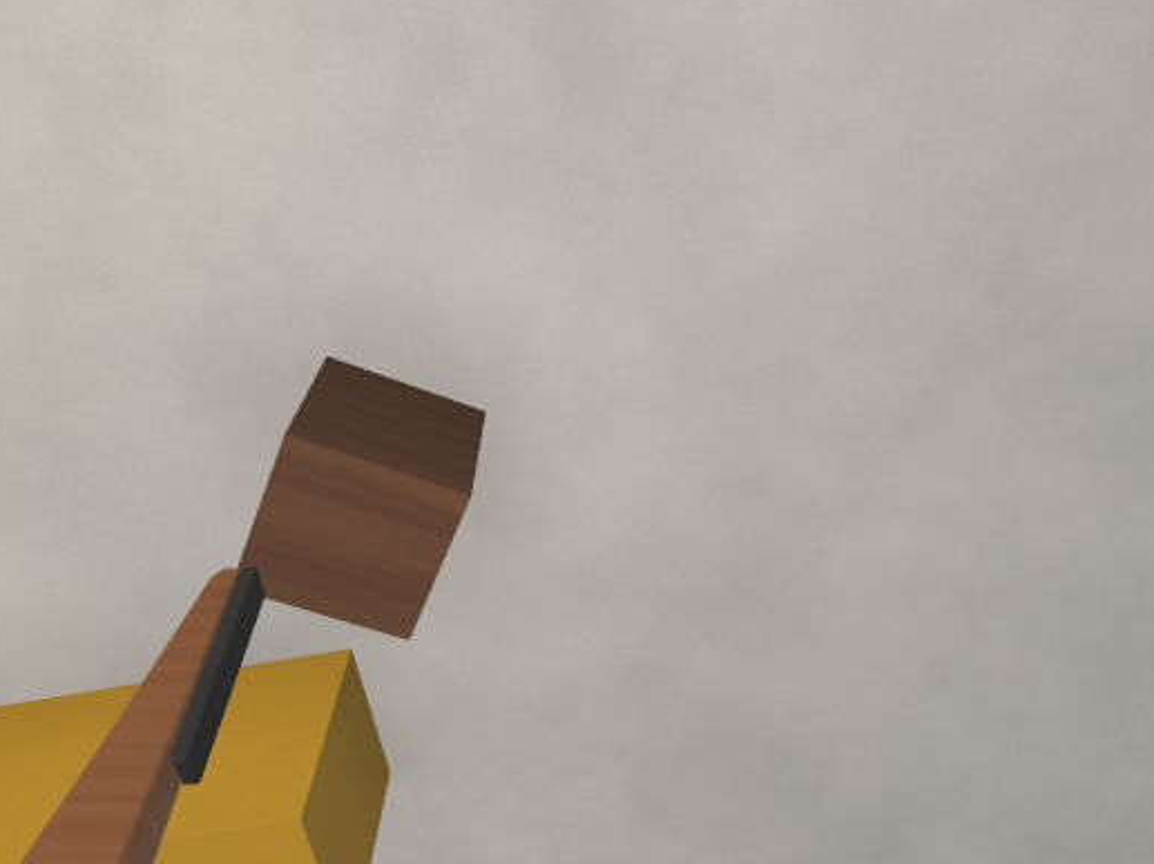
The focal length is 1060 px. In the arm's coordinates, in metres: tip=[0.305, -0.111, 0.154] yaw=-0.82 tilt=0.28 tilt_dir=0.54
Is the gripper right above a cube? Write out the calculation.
Cube: pixel (364, 498)
Spot straight below the gripper: (654, 229)
Gap right in the image ≈ -0.061 m
Gap up in the image ≈ -0.044 m
Image right, in the arm's axes = (cos(yaw), sin(yaw)) = (cos(-0.82), sin(-0.82)) = (0.682, -0.731)
Image up, in the arm's axes = (-sin(yaw), cos(yaw)) = (0.731, 0.682)
Move = gap right × image right + gap up × image up = -0.061 × (0.682, -0.731) + (-0.044) × (0.731, 0.682) = (-0.074, 0.015) m
New position = tip + move = (0.305, -0.111) + (-0.074, 0.015) = (0.231, -0.096) m
Length of the move = √((-0.074)² + 0.015²) = 0.076 m
Lined up (within 0.02 m)? 0.076 ≥ 0.02, so no
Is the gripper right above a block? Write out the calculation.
Block: pixel (253, 793)
Spot straight below the gripper: (654, 229)
Gap right in the image ≈ -0.091 m
Gap up in the image ≈ -0.112 m
Image right, in the arm's axes = (cos(yaw), sin(yaw)) = (cos(-0.82), sin(-0.82)) = (0.682, -0.731)
Image up, in the arm's axes = (-sin(yaw), cos(yaw)) = (0.731, 0.682)
Move = gap right × image right + gap up × image up = -0.091 × (0.682, -0.731) + (-0.112) × (0.731, 0.682) = (-0.144, -0.010) m
New position = tip + move = (0.305, -0.111) + (-0.144, -0.010) = (0.161, -0.121) m
Length of the move = √((-0.144)² + (-0.010)²) = 0.144 m
Lined up (within 0.02 m)? 0.144 ≥ 0.02, so no
